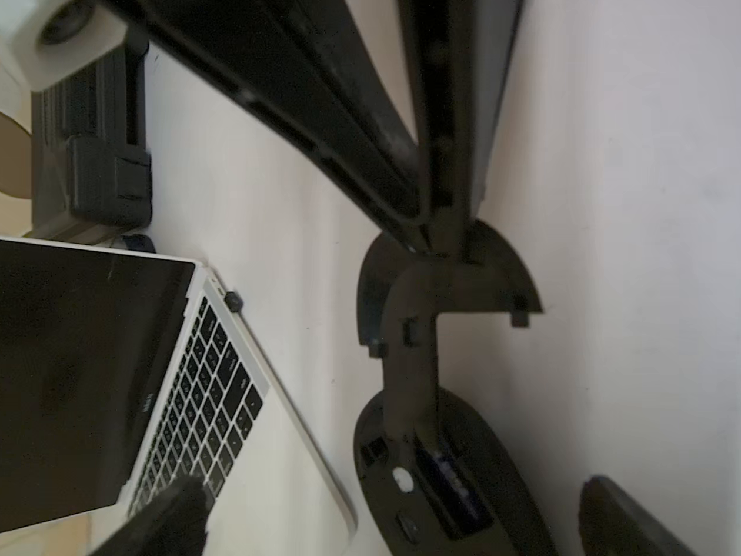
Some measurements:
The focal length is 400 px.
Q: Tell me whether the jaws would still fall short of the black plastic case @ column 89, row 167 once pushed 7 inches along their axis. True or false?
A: true
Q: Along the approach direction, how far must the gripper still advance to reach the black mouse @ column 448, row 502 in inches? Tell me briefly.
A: Around 1.0 inches forward.
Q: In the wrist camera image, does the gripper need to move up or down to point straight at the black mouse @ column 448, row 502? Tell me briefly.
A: Looks like down.
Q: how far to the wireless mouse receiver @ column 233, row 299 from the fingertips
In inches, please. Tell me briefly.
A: That's about 8.1 inches.
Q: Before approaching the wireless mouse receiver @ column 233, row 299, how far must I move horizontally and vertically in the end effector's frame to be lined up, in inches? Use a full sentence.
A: It's 4.3 inches to the left and 1.9 inches down in the gripper's frame.
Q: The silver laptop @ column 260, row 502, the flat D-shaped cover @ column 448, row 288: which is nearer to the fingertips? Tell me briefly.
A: Looks like the flat D-shaped cover.
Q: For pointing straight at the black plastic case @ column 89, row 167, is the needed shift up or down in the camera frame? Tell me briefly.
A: Up, in its own frame.
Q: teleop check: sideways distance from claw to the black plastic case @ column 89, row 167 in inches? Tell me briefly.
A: Around 10.4 inches to the left.
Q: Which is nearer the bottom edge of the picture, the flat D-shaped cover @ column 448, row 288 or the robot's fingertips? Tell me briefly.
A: The robot's fingertips are nearer the bottom of the picture than the flat D-shaped cover @ column 448, row 288.
